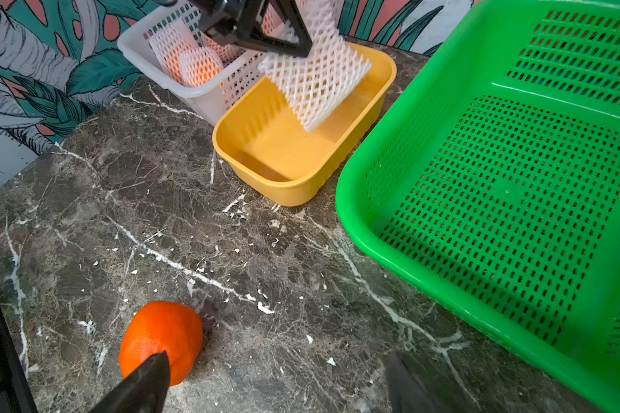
Destination is the orange near (166,325). Moving the yellow tub near (284,161) there: closer to the camera or farther from the camera?
[A] closer
[B] farther
[A] closer
Which sideways direction is toward the green basket near (484,196) for the gripper, left or right?
[A] left
[B] right
[B] right
With the orange near (166,325) as the fixed target, is the white basket near (211,97) moved down or up in the image?
[A] up
[B] down
[B] down
Would the fingertips end up short of the white basket near (211,97) if the gripper moved forward exactly 40 cm?
[A] No
[B] Yes
[A] No
Please state how far the yellow tub near (284,161) has to travel left/right, up/down and forward/back, in directions relative to the camera, to get to the green basket near (484,196).
[A] 23.0 cm to the left, 5.6 cm down, 7.8 cm back
[B] 23.0 cm to the right, 5.6 cm up, 7.8 cm back
[C] 23.0 cm to the right, 5.6 cm down, 7.8 cm back
[D] 23.0 cm to the left, 5.6 cm up, 7.8 cm back
[C] 23.0 cm to the right, 5.6 cm down, 7.8 cm back
would moving the gripper left put more distance between it and the white basket near (211,97)?
[A] Yes
[B] No
[B] No
Quick one: in the image, is the yellow tub near (284,161) right of the orange near (166,325) or left of it?
[A] right
[B] left
[A] right
